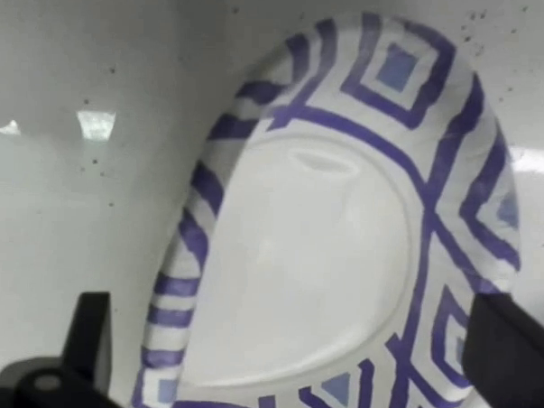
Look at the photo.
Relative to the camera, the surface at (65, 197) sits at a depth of 19.3 cm.
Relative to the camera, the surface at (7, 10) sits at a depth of 16.4 cm.
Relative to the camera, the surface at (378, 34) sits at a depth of 18.9 cm.
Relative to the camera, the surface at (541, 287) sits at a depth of 27.0 cm.
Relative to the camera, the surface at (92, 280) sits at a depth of 20.9 cm.
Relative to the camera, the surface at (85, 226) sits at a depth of 19.9 cm.
